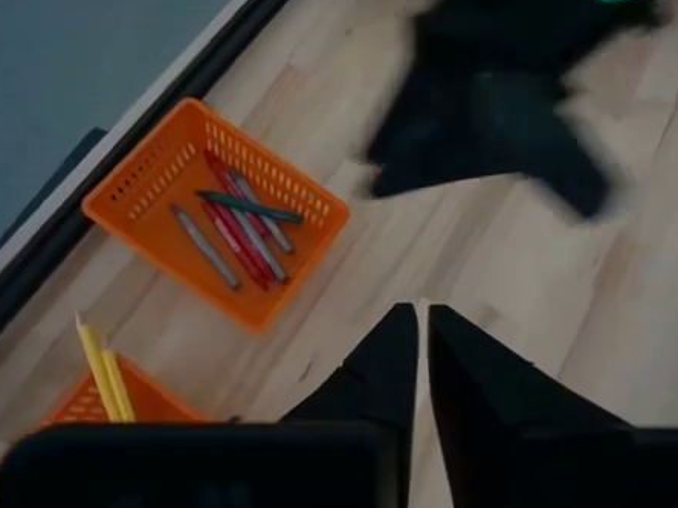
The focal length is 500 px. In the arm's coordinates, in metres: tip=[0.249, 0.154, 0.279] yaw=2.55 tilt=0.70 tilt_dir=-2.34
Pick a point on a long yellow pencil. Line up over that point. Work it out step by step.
Long yellow pencil: at (92, 348)
Where the gripper would land: (343, 394)
Error right in the image ≈ -0.159 m
Error up in the image ≈ 0.021 m
Image right, in the arm's axes = (cos(yaw), sin(yaw)) = (cos(2.55), sin(2.55)) = (-0.830, 0.558)
Image up, in the arm's axes = (-sin(yaw), cos(yaw)) = (-0.558, -0.830)
Move = error right * image right + error up * image up = -0.159 * (-0.830, 0.558) + 0.021 * (-0.558, -0.830) = (0.120, -0.106) m
New position = tip + move = (0.249, 0.154) + (0.120, -0.106) = (0.369, 0.048) m
Distance to move = sqrt(0.120^2 + (-0.106)^2) = 0.160 m
Lined up before the move (within 0.02 m)? 0.160 >= 0.02, so no
